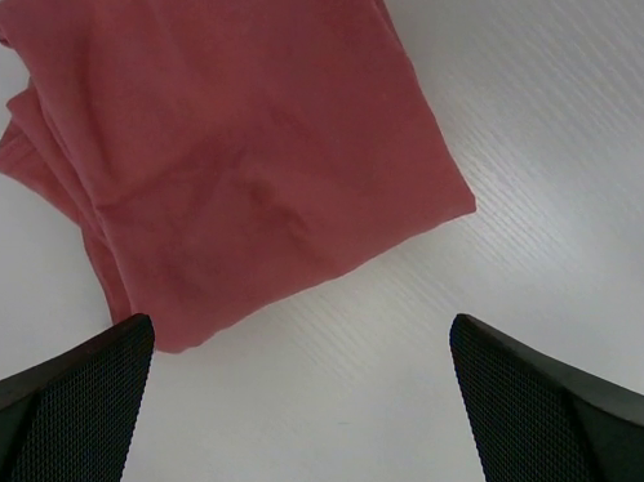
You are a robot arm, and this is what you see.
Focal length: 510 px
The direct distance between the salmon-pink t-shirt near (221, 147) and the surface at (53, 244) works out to 13.9 cm.
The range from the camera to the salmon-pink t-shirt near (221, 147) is 24.6 cm.
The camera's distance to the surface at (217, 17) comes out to 23.5 cm.
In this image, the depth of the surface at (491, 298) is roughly 28.3 cm.
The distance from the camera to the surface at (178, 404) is 32.7 cm.
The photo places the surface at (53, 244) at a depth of 30.6 cm.
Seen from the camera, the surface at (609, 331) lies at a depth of 28.0 cm.
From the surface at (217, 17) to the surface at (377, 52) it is 7.7 cm.
